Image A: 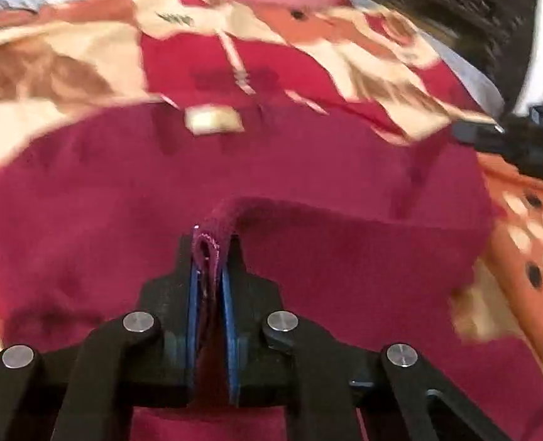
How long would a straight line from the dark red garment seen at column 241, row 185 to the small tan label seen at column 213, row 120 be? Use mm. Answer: Approximately 65mm
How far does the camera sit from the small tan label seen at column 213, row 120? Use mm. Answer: Approximately 327mm
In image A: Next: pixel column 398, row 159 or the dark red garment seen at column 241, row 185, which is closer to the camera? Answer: The dark red garment seen at column 241, row 185
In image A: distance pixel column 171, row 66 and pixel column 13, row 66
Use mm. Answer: Approximately 205mm
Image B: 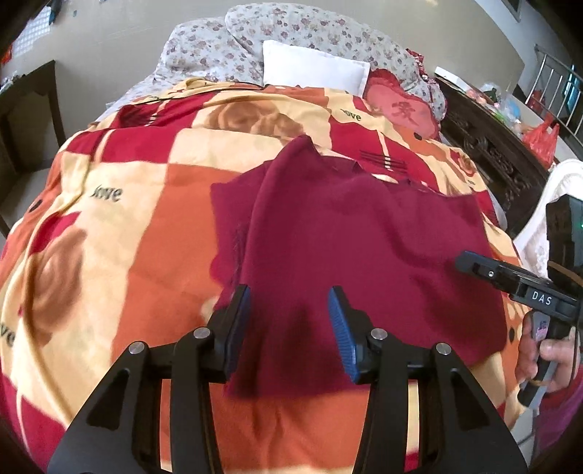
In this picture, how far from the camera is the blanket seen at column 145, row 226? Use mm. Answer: Approximately 198mm
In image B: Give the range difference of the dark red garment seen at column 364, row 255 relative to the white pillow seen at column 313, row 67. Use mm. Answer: Approximately -400mm
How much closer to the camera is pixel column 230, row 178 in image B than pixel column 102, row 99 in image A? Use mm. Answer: 108mm
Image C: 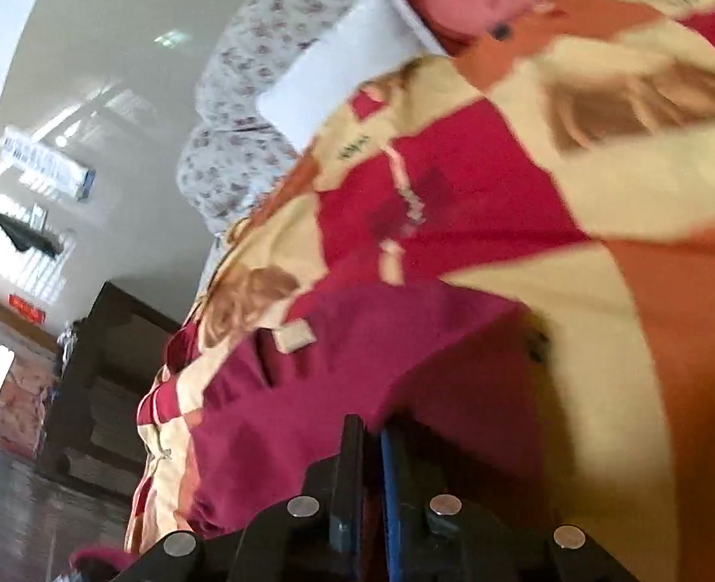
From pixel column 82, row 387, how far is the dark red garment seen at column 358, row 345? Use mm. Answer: Approximately 1654mm
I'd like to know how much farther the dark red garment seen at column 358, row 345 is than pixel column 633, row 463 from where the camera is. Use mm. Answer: Approximately 132mm
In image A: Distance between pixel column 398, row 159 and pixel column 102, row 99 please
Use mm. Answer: Approximately 304mm
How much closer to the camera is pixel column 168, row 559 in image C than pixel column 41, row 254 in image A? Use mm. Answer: 160mm
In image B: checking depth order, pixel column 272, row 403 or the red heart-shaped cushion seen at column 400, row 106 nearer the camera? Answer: Pixel column 272, row 403
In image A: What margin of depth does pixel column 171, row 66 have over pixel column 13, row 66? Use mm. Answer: Approximately 130mm
